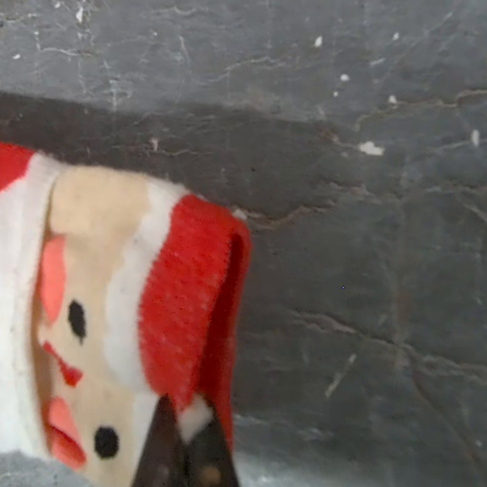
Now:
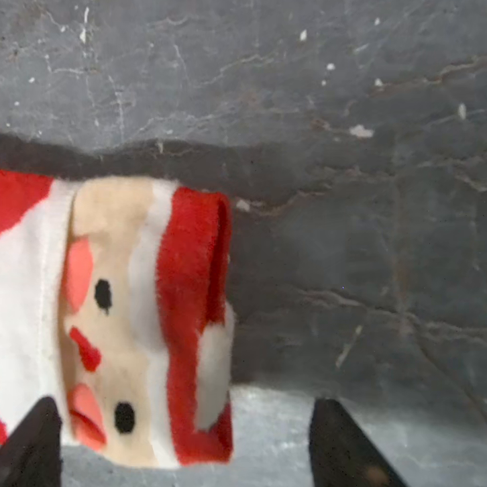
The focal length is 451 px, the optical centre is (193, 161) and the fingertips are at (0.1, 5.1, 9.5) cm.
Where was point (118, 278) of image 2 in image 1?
[94, 305]
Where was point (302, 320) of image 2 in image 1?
[292, 344]
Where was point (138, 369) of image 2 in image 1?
[123, 396]
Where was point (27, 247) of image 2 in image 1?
out of view
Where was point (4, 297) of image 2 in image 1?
out of view
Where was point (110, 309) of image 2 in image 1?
[84, 338]
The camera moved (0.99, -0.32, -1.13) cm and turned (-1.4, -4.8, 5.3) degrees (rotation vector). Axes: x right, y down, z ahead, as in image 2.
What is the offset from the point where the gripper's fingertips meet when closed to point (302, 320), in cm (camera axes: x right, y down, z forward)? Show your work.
In image 1: (292, 344)
Lens distortion: small
With the camera's turn undone = (292, 344) rotated by (1.4, 4.8, -5.3) degrees = (348, 324)
Disparity in x = 348 - 302 = 46 px
Pixels from centre = 348 - 193 = 155 px
Depth = (focal length · move right - pixels from centre · move ahead) / disparity = (451 · 0.99 - 155 · (-1.13)) / 46 = (446.49 - (-175.15)) / 46 = 621.64 / 46 = 13.5 cm
Right of the camera ≈ 3.3 cm
Down from the camera ≈ 4.5 cm
From the fingertips = (right, down, depth) - fingertips = (3.3, 4.5, 13.5) - (0.1, 5.1, 9.5) = (3.2, -0.6, 4.0) cm
Between the fingers? no
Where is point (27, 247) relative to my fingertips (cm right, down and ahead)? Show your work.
In image 1: out of view, so can't triangulate
Depth by eye ≈ 13.1 cm
Right of the camera ≈ -4.8 cm
Down from the camera ≈ 2.3 cm
From the fingertips = (right, down, depth) - fingertips = (-4.8, 2.3, 13.1) - (0.1, 5.1, 9.5) = (-4.9, -2.8, 3.6) cm
Between the fingers? no
